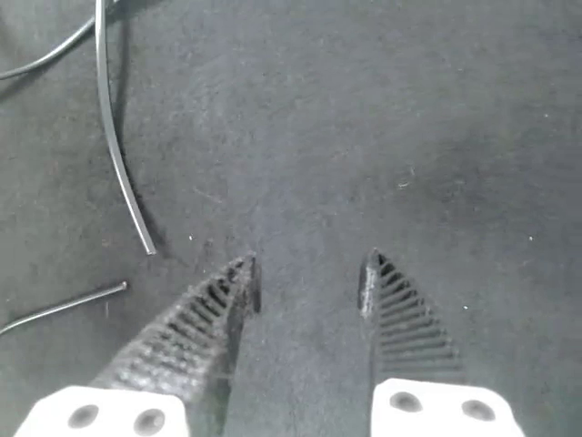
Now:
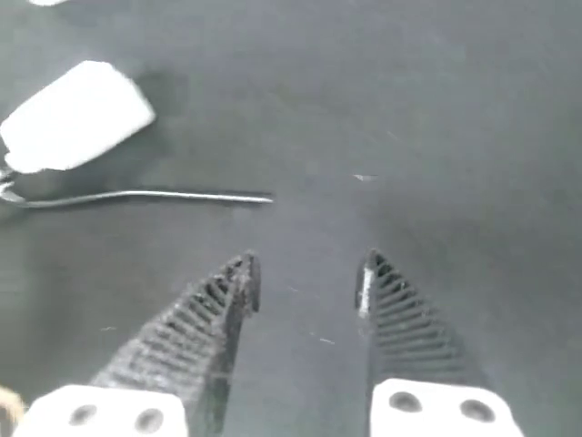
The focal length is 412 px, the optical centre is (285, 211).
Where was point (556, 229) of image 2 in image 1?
[356, 211]
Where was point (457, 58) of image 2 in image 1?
[222, 109]
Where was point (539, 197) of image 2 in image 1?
[332, 191]
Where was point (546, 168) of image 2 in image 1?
[326, 166]
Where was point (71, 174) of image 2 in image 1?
out of view
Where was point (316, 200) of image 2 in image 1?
[162, 264]
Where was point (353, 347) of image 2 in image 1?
[241, 376]
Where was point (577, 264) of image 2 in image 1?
[387, 232]
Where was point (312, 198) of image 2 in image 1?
[158, 263]
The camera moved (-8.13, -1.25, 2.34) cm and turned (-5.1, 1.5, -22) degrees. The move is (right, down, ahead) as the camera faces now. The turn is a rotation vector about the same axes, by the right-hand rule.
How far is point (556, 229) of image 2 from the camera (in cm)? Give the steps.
Match in image 1: (356, 211)
Lens distortion: small
Corrected for the turn = (356, 211) rotated by (5.1, -1.5, 22) degrees = (347, 200)
Parallax in x = 347 - 556 = -209 px
Pixels from centre = 347 - 285 = 62 px
Depth = (focal length * move right - pixels from centre * move ahead) / parallax = (412 * (-8.13) - 62 * 2.34) / (-209) = (-3349.56 - 145.08) / (-209) = -3494.64 / (-209) = 16.7 cm
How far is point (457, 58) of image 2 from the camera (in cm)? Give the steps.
Match in image 1: (222, 109)
Lens distortion: small
Corrected for the turn = (222, 109) rotated by (5.1, -1.5, 22) degrees = (261, 51)
Parallax in x = 261 - 457 = -196 px
Pixels from centre = 261 - 285 = -24 px
Depth = (focal length * move right - pixels from centre * move ahead) / parallax = (412 * (-8.13) - (-24) * 2.34) / (-196) = (-3349.56 - (-56.16)) / (-196) = -3293.4 / (-196) = 16.8 cm
